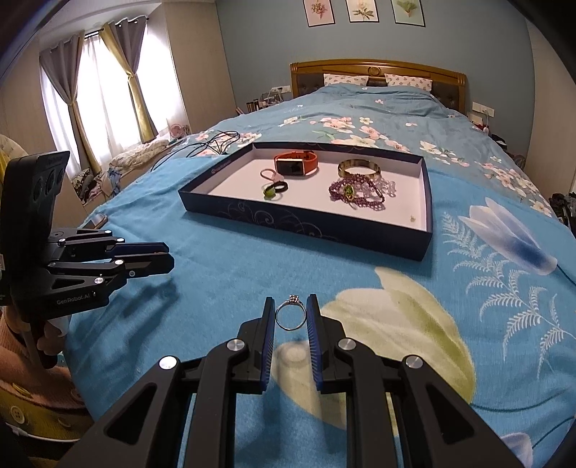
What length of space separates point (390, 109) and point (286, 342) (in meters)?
1.550

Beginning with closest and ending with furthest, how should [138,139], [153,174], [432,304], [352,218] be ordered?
1. [432,304]
2. [352,218]
3. [153,174]
4. [138,139]

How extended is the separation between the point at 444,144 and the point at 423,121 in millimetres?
361

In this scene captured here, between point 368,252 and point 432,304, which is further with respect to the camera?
point 368,252

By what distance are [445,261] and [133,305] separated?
295mm

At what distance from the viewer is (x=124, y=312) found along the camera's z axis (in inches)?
6.56

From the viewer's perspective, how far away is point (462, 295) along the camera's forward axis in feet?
0.441

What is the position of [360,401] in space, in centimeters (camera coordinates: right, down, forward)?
(1.9, 4.1, 4.7)

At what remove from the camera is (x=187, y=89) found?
1818mm

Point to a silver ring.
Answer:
[290,317]

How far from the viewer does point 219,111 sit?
2334mm

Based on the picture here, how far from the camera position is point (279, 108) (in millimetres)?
1314

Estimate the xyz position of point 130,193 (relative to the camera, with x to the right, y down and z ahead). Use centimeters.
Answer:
(-36.8, -13.0, 40.3)

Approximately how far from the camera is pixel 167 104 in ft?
6.273

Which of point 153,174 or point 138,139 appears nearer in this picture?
point 153,174

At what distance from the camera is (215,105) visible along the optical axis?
2.244 m

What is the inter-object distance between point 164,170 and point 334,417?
57.5 cm

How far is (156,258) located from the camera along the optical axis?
0.158 meters
